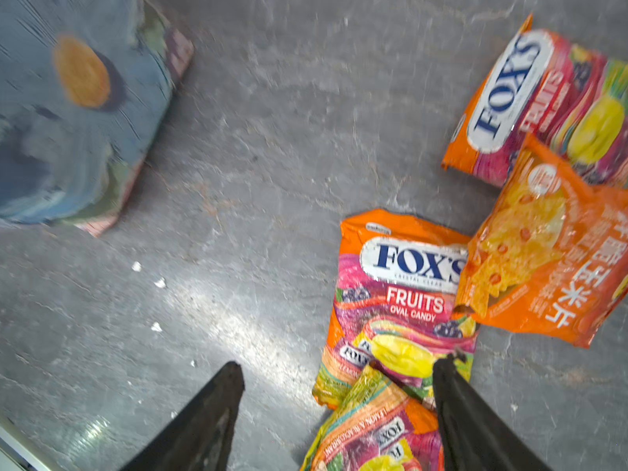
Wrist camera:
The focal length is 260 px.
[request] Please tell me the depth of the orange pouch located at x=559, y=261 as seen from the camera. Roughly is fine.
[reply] The depth is 18 cm.
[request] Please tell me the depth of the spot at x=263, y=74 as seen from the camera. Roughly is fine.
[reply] The depth is 26 cm.
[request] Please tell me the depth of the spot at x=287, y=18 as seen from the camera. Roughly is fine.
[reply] The depth is 26 cm.
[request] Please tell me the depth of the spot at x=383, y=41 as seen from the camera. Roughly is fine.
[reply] The depth is 24 cm.
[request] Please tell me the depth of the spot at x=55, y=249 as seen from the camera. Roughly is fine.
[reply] The depth is 30 cm.
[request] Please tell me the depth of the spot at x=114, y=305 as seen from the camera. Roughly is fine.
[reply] The depth is 29 cm.
